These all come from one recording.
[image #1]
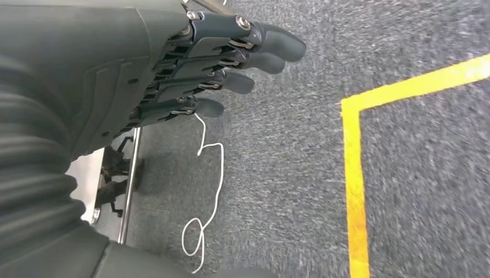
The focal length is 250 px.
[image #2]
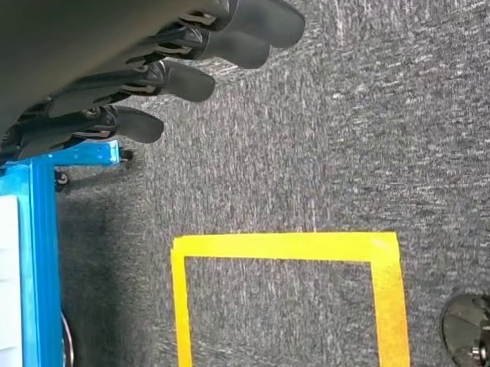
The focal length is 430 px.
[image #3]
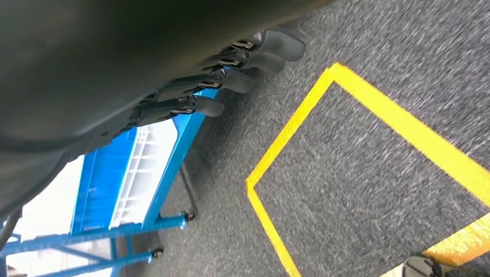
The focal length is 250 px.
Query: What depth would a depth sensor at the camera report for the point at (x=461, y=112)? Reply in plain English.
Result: 436 millimetres.
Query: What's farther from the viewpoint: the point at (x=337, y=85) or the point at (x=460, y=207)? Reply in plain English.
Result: the point at (x=337, y=85)
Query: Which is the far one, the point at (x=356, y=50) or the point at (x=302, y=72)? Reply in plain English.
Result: The farther one is the point at (x=302, y=72).
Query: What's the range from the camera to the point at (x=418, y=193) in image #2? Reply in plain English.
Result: Its depth is about 569 millimetres.
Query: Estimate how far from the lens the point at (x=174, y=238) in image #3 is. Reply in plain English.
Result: 1191 millimetres from the camera.
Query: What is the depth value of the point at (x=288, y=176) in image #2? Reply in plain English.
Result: Roughly 687 millimetres from the viewpoint.
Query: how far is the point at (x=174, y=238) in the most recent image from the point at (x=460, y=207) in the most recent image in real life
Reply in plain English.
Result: Looks like 1106 millimetres.
